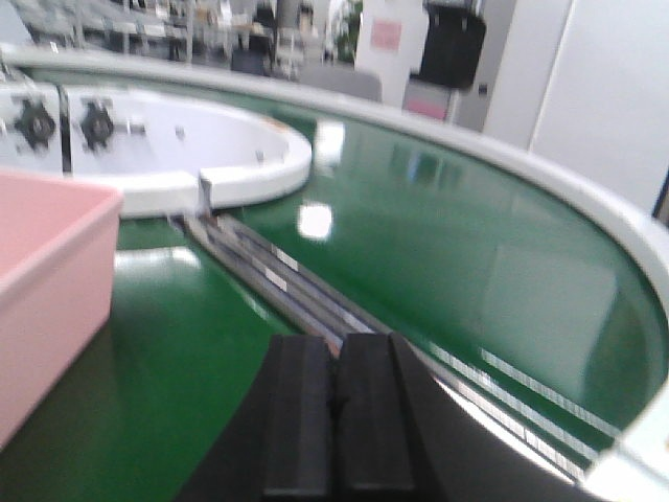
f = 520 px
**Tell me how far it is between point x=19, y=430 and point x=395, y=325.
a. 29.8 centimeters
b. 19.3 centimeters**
a

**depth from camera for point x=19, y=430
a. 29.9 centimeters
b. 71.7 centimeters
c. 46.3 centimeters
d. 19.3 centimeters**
a

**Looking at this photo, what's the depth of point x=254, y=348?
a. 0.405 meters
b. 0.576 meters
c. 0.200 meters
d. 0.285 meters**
a

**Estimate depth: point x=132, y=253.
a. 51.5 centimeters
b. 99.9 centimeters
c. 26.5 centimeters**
a

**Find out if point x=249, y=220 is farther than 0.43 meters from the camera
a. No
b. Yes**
b

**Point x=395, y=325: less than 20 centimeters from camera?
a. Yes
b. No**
b

